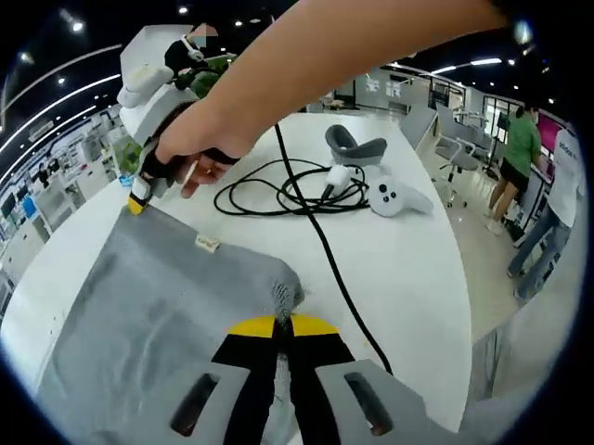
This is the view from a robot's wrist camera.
From where the camera stands, is the grey towel located at <158, 306> or the white controller located at <394, 197> closer?
a: the white controller b: the grey towel
Answer: b
What depth does the camera see pixel <430, 171> at?
a: 3.647 metres b: 2.211 metres
Answer: b
Estimate depth: the white table located at <399, 269>.
a: 0.065 metres b: 0.099 metres c: 0.150 metres d: 0.229 metres
Answer: d
Which one is farther, camera-wise: pixel <432, 317> or pixel <282, 161>?
a: pixel <282, 161> b: pixel <432, 317>
Answer: a
